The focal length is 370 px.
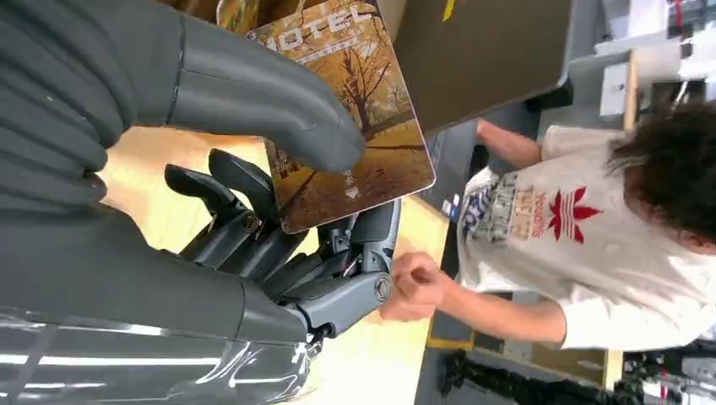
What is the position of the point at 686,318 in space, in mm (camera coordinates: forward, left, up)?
(584, -530, -183)

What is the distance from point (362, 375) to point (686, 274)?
0.554 meters

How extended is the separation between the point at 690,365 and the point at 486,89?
4.343 m

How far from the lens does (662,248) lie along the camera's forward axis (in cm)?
62.4

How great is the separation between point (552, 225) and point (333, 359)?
1.978 feet

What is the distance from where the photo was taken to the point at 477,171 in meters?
0.973

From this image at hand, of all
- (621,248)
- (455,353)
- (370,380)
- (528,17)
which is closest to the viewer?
(528,17)

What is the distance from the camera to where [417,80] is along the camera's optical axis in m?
0.399

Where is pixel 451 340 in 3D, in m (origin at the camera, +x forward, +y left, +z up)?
(2.264, -0.577, -0.841)

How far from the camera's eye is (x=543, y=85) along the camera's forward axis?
0.243 meters

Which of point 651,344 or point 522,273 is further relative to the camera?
point 522,273

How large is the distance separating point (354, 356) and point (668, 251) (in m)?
0.571

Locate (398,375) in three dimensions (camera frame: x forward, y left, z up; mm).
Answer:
(520, -58, -243)

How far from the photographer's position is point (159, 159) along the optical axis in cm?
29.2

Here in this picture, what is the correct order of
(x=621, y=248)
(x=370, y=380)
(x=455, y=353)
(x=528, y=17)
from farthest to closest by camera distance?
(x=455, y=353), (x=621, y=248), (x=370, y=380), (x=528, y=17)

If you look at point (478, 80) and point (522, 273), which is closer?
point (478, 80)

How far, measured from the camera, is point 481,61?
12.30 inches

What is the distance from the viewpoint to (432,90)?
0.363 meters

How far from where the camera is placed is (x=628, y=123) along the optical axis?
7.738 feet

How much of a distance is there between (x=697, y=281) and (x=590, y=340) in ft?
0.625

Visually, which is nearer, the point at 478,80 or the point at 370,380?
the point at 478,80

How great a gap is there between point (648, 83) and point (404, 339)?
315.6 centimetres

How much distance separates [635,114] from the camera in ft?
8.375
